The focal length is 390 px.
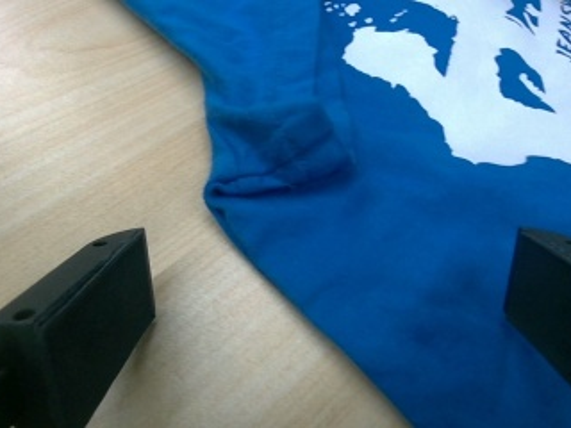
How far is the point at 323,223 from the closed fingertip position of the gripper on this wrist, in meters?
0.008

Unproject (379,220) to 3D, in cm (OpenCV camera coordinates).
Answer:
(2.7, 0.2, 10.9)

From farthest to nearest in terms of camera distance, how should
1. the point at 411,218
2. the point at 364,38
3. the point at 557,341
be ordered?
the point at 364,38, the point at 411,218, the point at 557,341

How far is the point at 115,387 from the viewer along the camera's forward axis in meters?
0.091

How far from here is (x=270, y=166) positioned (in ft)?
0.359

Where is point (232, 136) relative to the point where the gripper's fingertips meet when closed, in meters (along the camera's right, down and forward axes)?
(-0.029, -0.030, 0.001)

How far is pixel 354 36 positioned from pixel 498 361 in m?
0.122

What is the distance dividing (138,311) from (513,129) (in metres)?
0.127

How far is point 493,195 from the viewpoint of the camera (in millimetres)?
115

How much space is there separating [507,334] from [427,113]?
0.076 metres

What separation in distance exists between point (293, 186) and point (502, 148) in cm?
7.1

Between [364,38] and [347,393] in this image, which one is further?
[364,38]

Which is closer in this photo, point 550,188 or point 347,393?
point 347,393

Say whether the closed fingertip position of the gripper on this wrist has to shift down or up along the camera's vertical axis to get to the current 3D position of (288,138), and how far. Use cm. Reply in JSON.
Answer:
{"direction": "up", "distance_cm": 2.8}

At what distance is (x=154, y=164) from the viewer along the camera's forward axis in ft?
0.399

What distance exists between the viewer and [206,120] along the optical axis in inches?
4.77

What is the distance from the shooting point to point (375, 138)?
0.405ft

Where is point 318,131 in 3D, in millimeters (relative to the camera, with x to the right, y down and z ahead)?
(9, -22, 104)

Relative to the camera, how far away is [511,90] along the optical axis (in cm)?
13.7

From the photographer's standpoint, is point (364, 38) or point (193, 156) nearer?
point (193, 156)

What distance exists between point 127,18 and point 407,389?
16.4cm

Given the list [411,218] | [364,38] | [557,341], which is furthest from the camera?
[364,38]

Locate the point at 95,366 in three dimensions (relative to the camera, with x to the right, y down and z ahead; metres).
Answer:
(-0.032, 0.026, 0.066)

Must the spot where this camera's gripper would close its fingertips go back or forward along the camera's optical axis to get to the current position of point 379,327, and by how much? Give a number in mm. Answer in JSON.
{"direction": "back", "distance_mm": 18}

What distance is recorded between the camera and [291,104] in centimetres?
10.4

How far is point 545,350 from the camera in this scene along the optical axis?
0.245 feet

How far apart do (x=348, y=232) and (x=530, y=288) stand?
45 millimetres
